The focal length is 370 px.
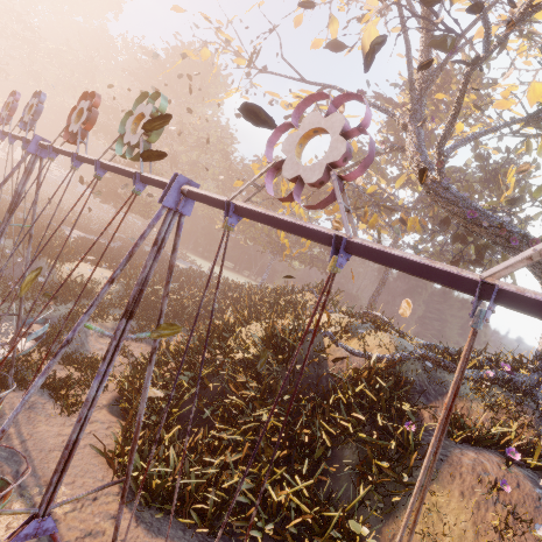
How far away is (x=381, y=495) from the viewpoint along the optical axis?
854 centimetres

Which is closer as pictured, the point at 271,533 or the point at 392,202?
the point at 271,533

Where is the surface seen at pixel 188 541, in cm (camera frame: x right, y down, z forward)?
(-161, 530, 758)

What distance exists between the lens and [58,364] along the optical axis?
1242 centimetres

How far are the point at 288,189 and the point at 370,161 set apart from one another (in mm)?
19798

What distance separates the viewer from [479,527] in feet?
26.3

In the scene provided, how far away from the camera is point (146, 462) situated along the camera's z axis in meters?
8.85

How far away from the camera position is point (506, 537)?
791 centimetres

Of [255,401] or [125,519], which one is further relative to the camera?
[255,401]

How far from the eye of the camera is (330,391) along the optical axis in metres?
10.3

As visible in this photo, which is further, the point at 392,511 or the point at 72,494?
the point at 392,511

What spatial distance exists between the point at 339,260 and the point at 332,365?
842cm

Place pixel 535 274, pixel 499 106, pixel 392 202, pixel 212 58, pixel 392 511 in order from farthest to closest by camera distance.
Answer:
pixel 212 58, pixel 392 202, pixel 499 106, pixel 535 274, pixel 392 511

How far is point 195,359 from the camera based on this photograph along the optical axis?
37.6 feet

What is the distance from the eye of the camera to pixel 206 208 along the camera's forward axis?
199 feet

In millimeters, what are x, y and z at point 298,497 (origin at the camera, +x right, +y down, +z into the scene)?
(643, 5054, 8532)

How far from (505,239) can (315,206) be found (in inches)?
499

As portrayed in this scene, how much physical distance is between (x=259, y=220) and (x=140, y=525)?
23.4 ft

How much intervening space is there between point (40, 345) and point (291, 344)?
8580mm

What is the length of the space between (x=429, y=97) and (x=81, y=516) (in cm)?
4159

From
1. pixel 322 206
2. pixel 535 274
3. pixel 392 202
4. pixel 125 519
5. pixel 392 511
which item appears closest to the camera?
pixel 322 206

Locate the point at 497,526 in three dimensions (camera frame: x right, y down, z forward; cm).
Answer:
(474, 532, 784)

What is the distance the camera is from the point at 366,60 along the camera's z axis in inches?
220
